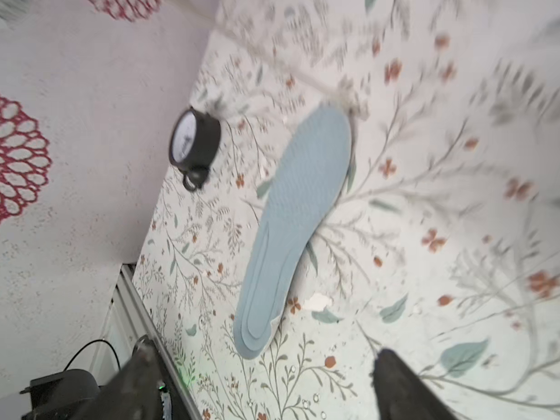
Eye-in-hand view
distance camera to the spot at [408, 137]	240 mm
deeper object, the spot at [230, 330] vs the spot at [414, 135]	The spot at [230, 330]
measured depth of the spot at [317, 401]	254 mm
